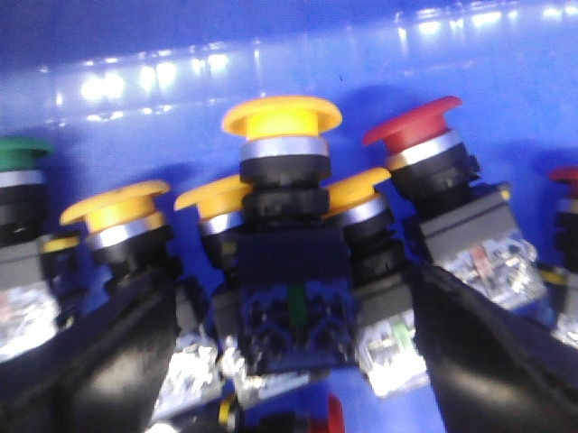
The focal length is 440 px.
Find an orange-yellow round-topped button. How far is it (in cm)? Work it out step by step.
Location: (274, 116)
Edges: (223, 121), (341, 113)
Span in pixels = √((341 − 223)² + (121 − 113)²) = 118 px
Real span ≈ 3.7 cm
Distance from the camera = focal length × real span ÷ span in pixels = 440 × 3.7 ÷ 118 = 13.8 cm
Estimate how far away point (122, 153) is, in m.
0.18
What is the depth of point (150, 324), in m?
0.09
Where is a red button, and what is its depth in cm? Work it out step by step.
Location: (422, 124)
Edges: (408, 112), (420, 142)
Span in pixels = √((420 − 408)² + (142 − 112)²) = 32 px
Real span ≈ 1.2 cm
Distance from the camera = focal length × real span ÷ span in pixels = 440 × 1.2 ÷ 32 = 16.5 cm
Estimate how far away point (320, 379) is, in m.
0.16
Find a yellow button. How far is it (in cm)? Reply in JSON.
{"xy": [219, 198], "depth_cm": 15.5}
